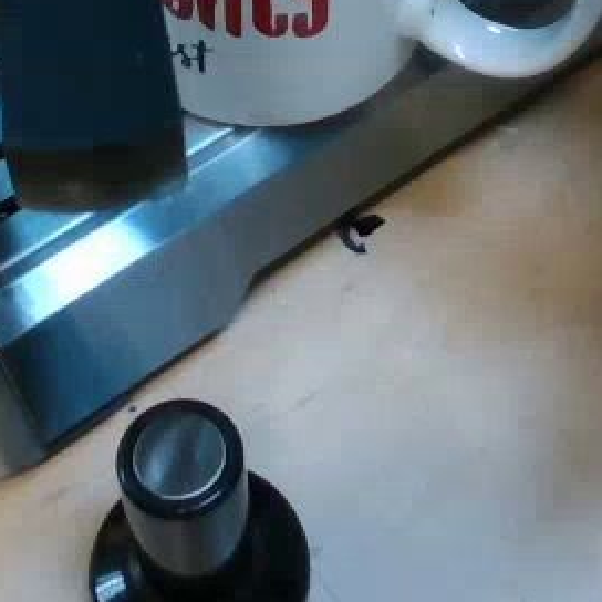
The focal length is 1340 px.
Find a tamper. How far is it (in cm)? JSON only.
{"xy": [204, 547], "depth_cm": 26.7}
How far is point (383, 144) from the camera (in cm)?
34.4
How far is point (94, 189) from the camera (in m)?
0.151
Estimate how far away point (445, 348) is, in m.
0.349
